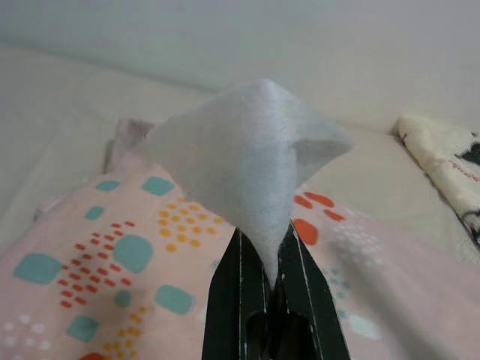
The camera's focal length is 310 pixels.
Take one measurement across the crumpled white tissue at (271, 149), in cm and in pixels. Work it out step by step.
True size ≈ 4.0 cm
Edges: (210, 210), (310, 111)
Apparent size = √((310 - 210)² + (210 - 111)²) = 141 px
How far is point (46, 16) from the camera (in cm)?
80.0
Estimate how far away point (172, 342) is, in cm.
22.1
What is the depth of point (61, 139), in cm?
55.2
